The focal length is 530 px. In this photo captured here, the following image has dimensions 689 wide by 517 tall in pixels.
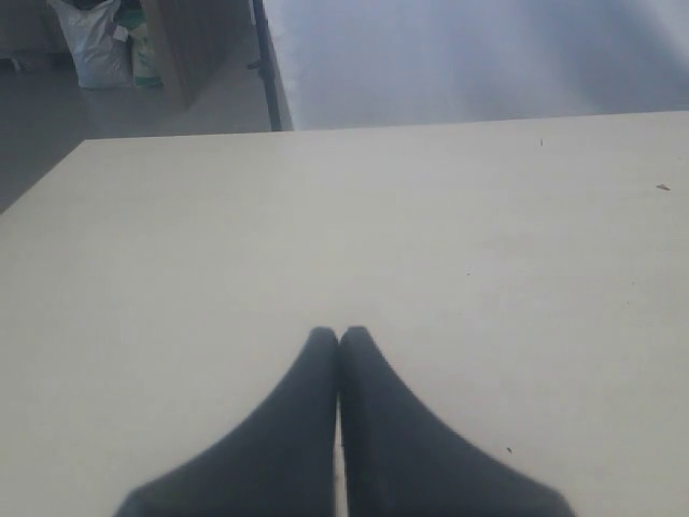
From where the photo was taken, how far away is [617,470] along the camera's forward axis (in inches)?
10.64

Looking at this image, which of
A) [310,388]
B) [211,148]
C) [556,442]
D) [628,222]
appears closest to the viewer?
[310,388]

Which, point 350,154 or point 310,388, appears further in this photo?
point 350,154

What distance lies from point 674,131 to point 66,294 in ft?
2.03

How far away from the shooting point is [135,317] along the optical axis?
0.39 meters

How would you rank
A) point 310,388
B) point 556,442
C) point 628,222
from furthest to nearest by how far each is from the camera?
point 628,222 → point 556,442 → point 310,388

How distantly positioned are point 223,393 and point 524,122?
47.6cm

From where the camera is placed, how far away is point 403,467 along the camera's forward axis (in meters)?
0.06

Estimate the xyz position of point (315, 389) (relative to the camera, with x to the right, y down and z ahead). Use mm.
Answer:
(-4, 25, 85)

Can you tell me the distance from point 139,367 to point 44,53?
13.182 ft

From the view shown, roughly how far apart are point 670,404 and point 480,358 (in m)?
0.10

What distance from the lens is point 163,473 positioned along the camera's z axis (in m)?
0.29

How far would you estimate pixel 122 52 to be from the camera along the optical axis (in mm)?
3277

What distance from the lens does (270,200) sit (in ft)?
1.70

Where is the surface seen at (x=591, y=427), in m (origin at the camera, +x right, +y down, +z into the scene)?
(0.136, 0.105, 0.292)

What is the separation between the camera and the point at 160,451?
0.976 ft

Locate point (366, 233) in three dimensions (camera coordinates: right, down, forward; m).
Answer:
(0.021, -0.001, 0.461)

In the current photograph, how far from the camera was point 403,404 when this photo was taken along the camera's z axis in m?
0.08

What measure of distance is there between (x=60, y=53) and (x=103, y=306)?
388.5 centimetres

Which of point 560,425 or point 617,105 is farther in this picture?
point 617,105

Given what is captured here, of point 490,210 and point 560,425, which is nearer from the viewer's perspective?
point 560,425

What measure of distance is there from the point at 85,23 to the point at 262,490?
3663mm

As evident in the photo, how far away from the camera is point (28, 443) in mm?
309
